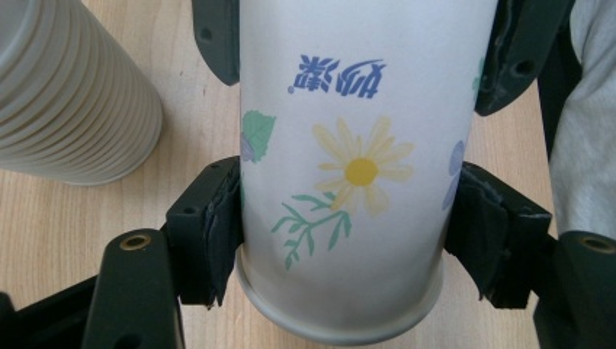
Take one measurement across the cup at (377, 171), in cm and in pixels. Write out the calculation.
Physical span ≈ 4.6 cm
Edge pixels: (241, 170), (459, 172)
Span in pixels = √((459 − 241)² + (172 − 170)²) = 218 px
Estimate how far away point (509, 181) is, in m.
0.188
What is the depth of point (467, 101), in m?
0.059
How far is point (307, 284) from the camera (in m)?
0.066
